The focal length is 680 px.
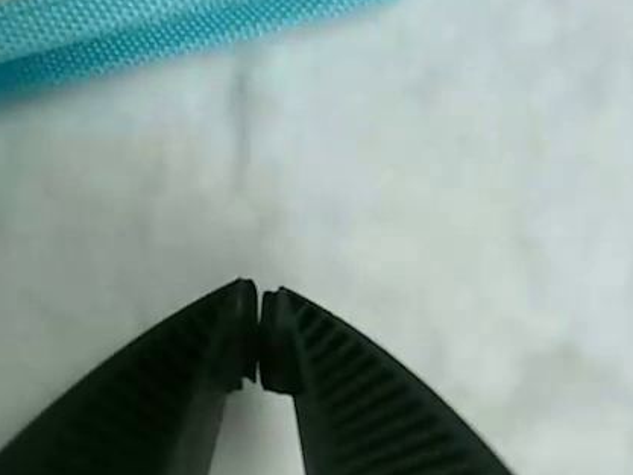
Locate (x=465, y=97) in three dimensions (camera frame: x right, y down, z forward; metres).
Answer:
(0.033, -0.031, 0.150)

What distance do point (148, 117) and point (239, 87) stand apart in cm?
2.1

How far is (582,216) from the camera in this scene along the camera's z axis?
0.150m

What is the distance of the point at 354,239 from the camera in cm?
14.7

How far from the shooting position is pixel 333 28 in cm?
15.1

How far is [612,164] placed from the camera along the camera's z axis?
151mm

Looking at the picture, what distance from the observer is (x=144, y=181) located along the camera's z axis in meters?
0.148

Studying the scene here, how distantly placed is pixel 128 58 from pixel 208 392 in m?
0.079

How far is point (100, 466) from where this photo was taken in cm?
8.8

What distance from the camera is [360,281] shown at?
0.146 meters

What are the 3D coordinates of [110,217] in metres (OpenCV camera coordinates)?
(-0.045, -0.004, 0.147)

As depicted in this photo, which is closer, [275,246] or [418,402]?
[418,402]

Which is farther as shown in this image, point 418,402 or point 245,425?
point 245,425

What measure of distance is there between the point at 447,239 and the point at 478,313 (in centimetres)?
1.7

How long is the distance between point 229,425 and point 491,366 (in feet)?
0.184

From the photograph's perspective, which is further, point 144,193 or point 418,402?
point 144,193

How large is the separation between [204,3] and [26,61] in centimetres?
4.1

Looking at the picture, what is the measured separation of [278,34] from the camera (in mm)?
150

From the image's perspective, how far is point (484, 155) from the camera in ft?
0.490

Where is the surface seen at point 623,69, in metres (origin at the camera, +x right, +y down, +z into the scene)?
(0.067, -0.037, 0.152)

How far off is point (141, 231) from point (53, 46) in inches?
1.66
